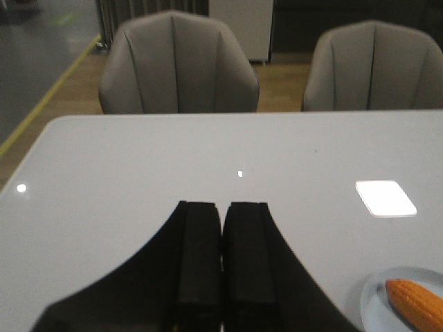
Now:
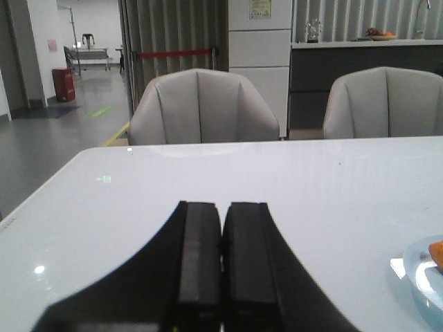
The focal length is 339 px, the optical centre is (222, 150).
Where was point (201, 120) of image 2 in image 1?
[178, 73]
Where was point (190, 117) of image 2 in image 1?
[165, 70]
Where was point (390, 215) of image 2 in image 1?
[356, 228]
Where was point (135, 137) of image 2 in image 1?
[106, 97]
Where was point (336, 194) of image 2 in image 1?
[308, 197]
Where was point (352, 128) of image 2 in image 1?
[333, 93]
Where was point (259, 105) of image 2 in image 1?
[240, 61]
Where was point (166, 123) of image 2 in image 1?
[139, 78]
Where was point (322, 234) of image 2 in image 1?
hidden
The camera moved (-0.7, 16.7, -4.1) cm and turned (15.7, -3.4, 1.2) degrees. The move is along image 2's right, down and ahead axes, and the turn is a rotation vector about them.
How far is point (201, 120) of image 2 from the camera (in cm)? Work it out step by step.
Match in image 1: (178, 73)
Lens distortion: small
Without the rotation = (178, 73) rotated by (-15.7, 3.4, -1.2) degrees = (199, 168)
Disparity in y = 168 - 120 = 48 px
Pixels from centre = 168 - 150 = 18 px
Depth = (focal length · move down - pixels from centre · move ahead) / disparity = (339 · 16.7 - 18 · (-4.1)) / 48 = (5661.3 - (-73.8)) / 48 = 5735.1 / 48 = 119.5 cm
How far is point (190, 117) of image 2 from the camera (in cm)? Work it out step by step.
Match in image 1: (165, 70)
Lens distortion: small
Without the rotation = (165, 70) rotated by (-15.7, 3.4, -1.2) degrees = (186, 166)
Disparity in y = 166 - 117 = 49 px
Pixels from centre = 166 - 150 = 16 px
Depth = (focal length · move down - pixels from centre · move ahead) / disparity = (339 · 16.7 - 16 · (-4.1)) / 49 = (5661.3 - (-65.6)) / 49 = 5726.9 / 49 = 116.9 cm
